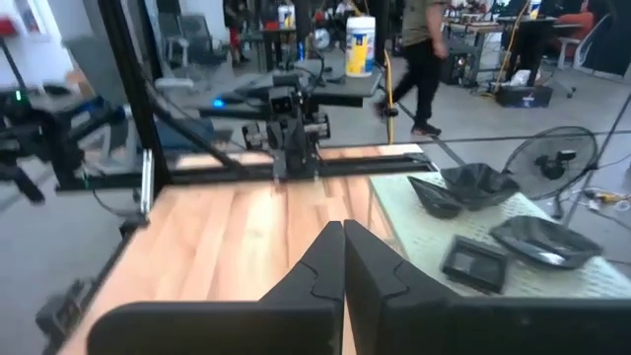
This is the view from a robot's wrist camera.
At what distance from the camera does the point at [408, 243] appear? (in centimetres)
Close to 40.9 cm.
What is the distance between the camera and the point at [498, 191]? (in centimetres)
Looks like 45.8 cm.
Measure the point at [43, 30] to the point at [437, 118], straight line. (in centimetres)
Looks like 456.4 cm.
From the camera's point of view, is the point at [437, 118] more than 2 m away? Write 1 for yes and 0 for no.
1
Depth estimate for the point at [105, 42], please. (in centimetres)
The depth is 168.8 cm.
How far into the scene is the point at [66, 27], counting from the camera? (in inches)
I'd estimate 145.6 in.
